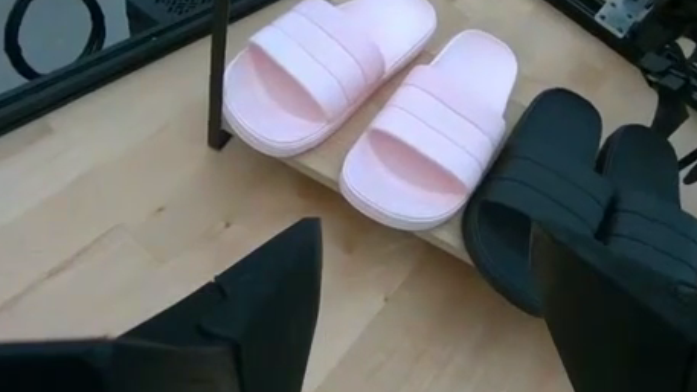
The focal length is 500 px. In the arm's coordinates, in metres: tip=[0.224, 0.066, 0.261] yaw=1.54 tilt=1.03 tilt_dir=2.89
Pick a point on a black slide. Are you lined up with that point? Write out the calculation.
Black slide: pixel (542, 185)
Going straight down, the gripper lands: below the picture
Gap right in the picture ≈ 0.169 m
Gap up in the picture ≈ 0.156 m
Picture right, in the arm's axes = (cos(yaw), sin(yaw)) = (cos(1.54), sin(1.54)) = (0.031, 1.000)
Picture up, in the arm's axes = (-sin(yaw), cos(yaw)) = (-1.000, 0.031)
Move = gap right × picture right + gap up × picture up = 0.169 × (0.031, 1.000) + 0.156 × (-1.000, 0.031) = (-0.151, 0.174) m
Goal = tip + move = (0.224, 0.066) + (-0.151, 0.174) = (0.073, 0.240) m
Length of the move = √((-0.151)² + 0.174²) = 0.230 m
Lined up (within 0.02 m)? 0.230 ≥ 0.02, so no
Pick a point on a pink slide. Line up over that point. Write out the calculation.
Pink slide: pixel (317, 60)
Going straight down, the gripper lands: below the picture
Gap right in the picture ≈ -0.008 m
Gap up in the picture ≈ 0.238 m
Picture right, in the arm's axes = (cos(yaw), sin(yaw)) = (cos(1.54), sin(1.54)) = (0.031, 1.000)
Picture up, in the arm's axes = (-sin(yaw), cos(yaw)) = (-1.000, 0.031)
Move = gap right × picture right + gap up × picture up = -0.008 × (0.031, 1.000) + 0.238 × (-1.000, 0.031) = (-0.238, -0.001) m
Goal = tip + move = (0.224, 0.066) + (-0.238, -0.001) = (-0.014, 0.065) m
Length of the move = √((-0.238)² + (-0.001)²) = 0.238 m
Already lined up (within 0.02 m)? 0.238 ≥ 0.02, so no
